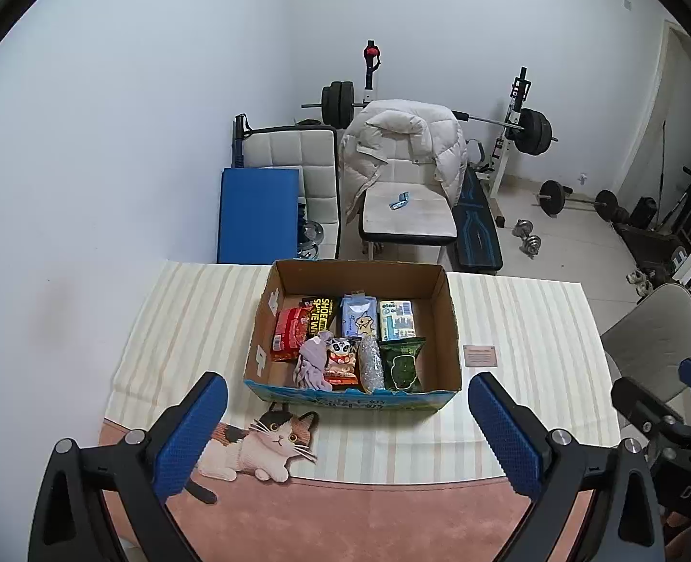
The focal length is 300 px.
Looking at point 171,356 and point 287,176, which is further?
point 287,176

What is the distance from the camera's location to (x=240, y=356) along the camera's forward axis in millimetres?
557

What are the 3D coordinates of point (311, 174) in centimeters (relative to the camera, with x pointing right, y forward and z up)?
(-13.5, 109.8, 41.8)

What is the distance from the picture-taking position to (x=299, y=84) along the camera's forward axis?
174.4 centimetres

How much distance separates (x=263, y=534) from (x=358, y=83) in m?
2.283

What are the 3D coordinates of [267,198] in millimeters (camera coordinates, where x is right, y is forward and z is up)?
(-282, 1018, 301)

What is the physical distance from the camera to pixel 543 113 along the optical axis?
5.331 feet

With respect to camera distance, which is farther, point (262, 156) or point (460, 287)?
point (262, 156)

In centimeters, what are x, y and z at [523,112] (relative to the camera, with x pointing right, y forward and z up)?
(115.3, 143.4, 110.0)

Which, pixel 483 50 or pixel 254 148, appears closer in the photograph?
pixel 254 148

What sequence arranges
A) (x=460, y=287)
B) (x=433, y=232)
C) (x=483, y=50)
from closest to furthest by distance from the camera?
(x=460, y=287), (x=433, y=232), (x=483, y=50)

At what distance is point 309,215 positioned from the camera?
3.977 feet

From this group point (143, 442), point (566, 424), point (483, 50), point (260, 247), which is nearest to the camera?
point (143, 442)

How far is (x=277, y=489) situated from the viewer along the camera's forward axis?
15.70 inches

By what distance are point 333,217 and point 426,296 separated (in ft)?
2.309

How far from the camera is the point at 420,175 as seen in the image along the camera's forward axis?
4.517ft

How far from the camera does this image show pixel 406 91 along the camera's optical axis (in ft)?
5.712

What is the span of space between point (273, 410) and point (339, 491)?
18.9cm

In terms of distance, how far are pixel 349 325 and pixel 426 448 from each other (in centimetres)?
27.2

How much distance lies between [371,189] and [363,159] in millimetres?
153

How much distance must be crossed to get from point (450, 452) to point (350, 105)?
1.743 metres

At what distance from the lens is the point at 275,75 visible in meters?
1.281

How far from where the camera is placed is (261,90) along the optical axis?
45.75 inches
